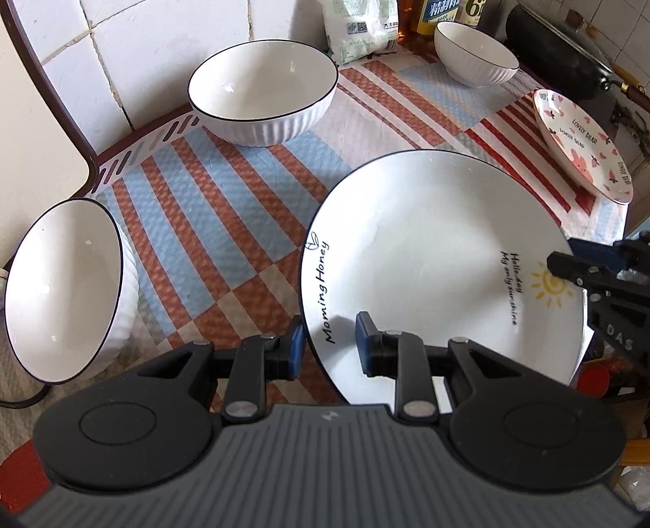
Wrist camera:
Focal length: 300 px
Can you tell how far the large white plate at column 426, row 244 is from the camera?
20.2 cm
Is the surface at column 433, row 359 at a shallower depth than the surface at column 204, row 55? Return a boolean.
true
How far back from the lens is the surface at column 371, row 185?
19.5 cm
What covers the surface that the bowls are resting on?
A striped, patchwork-patterned cloth
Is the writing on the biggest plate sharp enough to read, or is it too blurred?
The writing is sharp enough to read.
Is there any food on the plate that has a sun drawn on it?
No, it's empty
